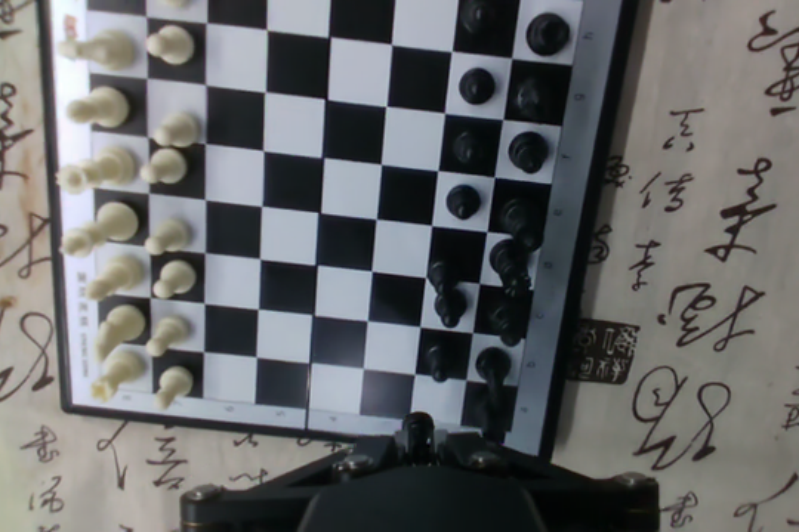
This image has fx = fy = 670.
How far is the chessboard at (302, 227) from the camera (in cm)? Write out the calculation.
True span: about 21.3 cm
Opposite edges: (54, 227), (580, 227)
Span in pixels = 580 - 54 = 526 px
Depth = focal length * true span / span in pixels = 670 * 21.3 / 526 = 27.1 cm
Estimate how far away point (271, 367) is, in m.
0.289
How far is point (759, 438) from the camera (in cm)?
30.7
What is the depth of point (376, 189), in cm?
26.3
